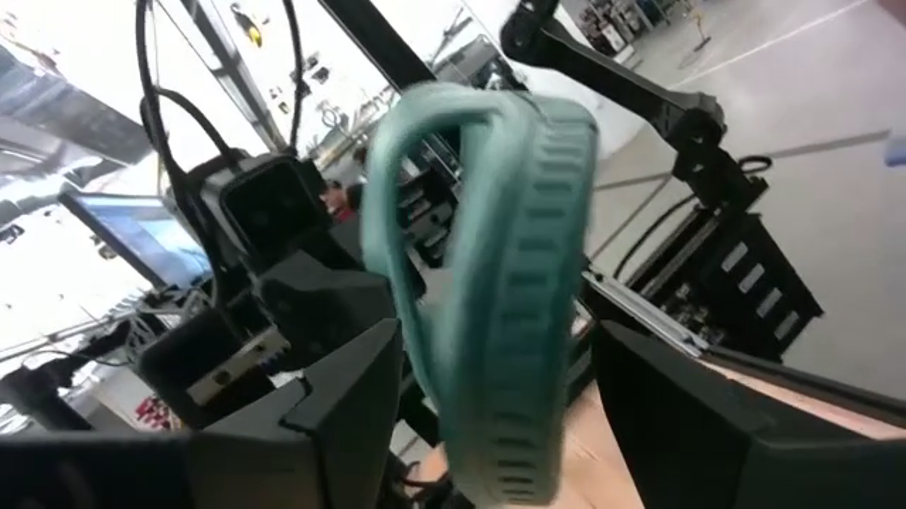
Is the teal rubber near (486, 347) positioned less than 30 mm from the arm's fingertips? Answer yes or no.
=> Yes.
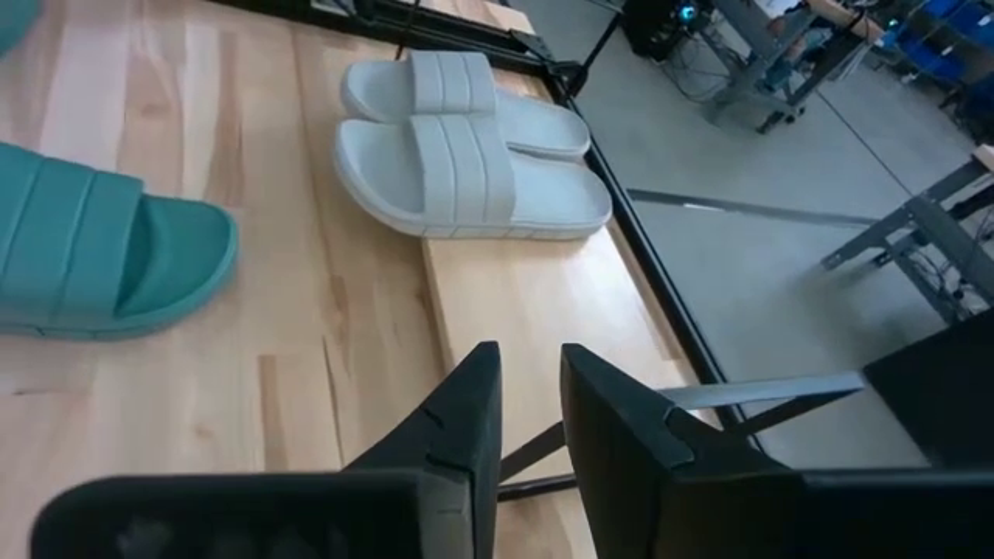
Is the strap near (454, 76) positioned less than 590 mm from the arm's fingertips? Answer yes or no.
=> Yes.
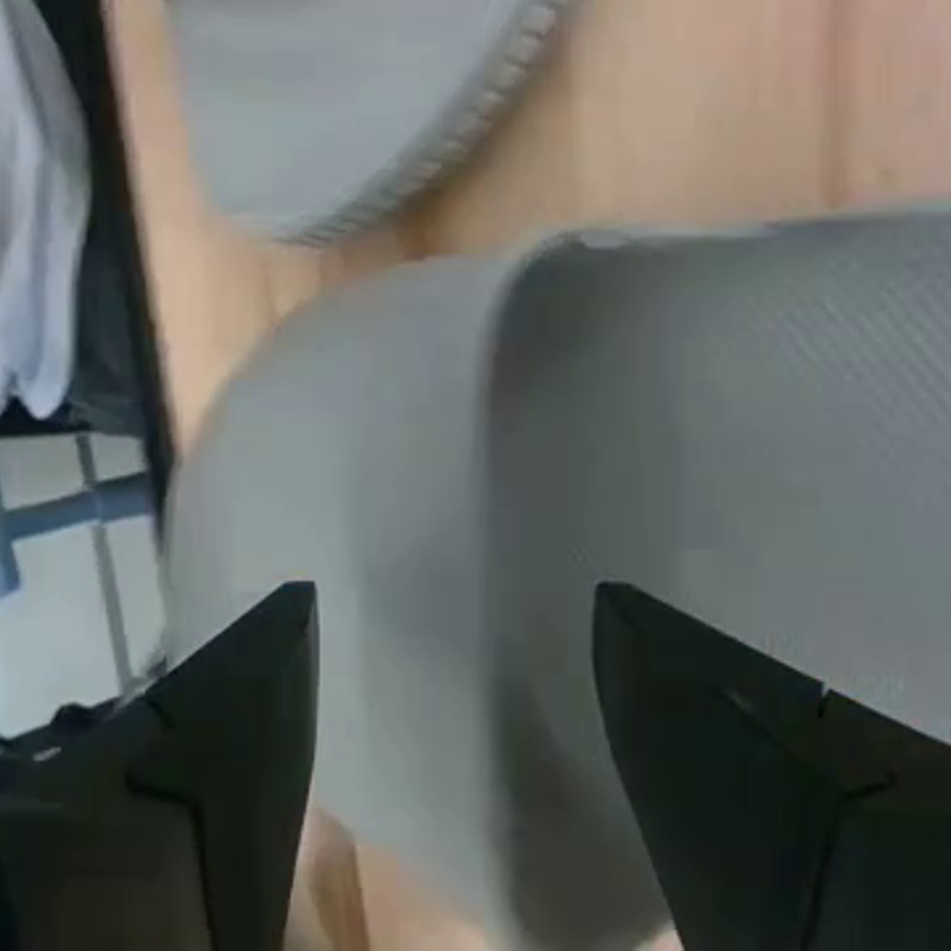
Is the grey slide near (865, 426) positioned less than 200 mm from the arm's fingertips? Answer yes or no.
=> Yes.
